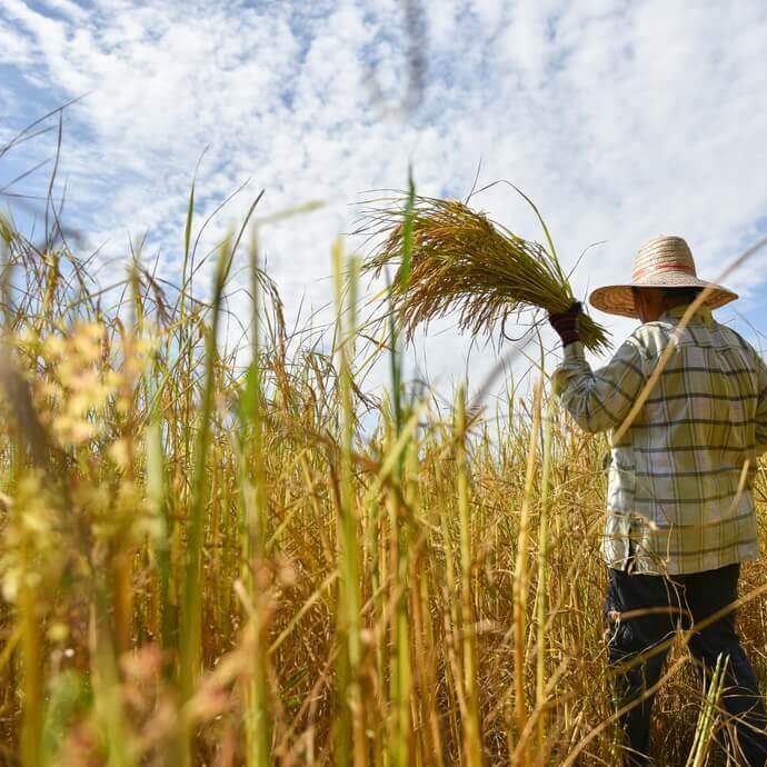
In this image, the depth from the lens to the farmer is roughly 2.41 m.
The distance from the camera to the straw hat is 2.67 m.
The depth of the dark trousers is 2.48 m.
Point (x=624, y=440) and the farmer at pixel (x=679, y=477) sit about 0.18 m from each other.
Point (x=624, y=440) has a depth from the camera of 2.52 m.
